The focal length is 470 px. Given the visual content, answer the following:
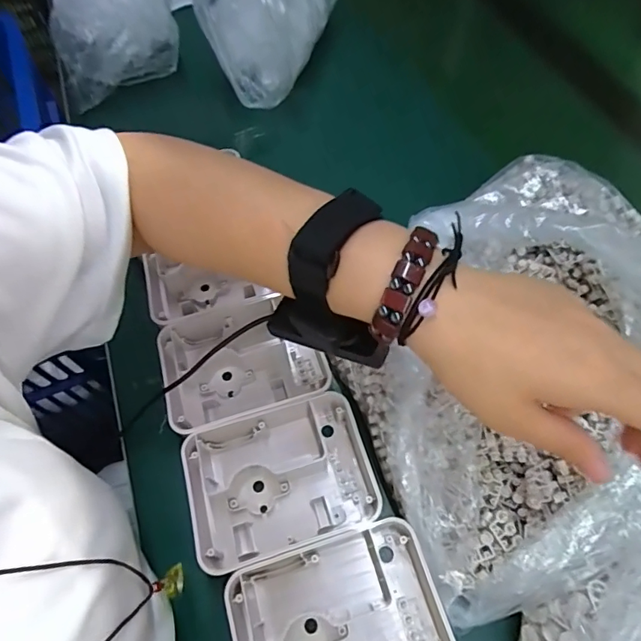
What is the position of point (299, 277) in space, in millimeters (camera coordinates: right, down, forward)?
(-10, -21, 231)

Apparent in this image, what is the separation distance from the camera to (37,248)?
0.742ft

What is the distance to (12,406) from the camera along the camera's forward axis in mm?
259

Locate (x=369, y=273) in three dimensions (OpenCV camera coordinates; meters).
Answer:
(0.023, -0.022, 0.225)

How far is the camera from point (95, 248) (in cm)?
26.3

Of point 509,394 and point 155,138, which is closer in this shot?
point 509,394

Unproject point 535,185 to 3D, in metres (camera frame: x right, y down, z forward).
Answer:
(0.165, -0.103, 0.362)

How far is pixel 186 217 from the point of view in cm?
26.6

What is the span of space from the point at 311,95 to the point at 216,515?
0.497m

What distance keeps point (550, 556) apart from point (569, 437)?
117mm

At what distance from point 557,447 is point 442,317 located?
0.082 meters

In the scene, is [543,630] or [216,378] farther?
[216,378]

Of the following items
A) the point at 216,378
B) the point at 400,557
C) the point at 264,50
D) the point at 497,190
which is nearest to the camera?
the point at 400,557

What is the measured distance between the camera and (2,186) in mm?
217

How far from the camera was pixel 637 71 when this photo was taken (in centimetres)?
71.3

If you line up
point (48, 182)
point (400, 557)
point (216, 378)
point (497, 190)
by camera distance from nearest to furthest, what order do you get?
1. point (48, 182)
2. point (400, 557)
3. point (497, 190)
4. point (216, 378)

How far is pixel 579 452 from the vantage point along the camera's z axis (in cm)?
21.2

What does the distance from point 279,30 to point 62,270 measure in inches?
16.26

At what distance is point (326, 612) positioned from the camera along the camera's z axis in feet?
1.055

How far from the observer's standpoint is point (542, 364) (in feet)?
0.639

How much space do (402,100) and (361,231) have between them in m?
0.638

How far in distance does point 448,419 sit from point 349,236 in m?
0.166

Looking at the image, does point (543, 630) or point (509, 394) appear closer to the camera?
point (509, 394)
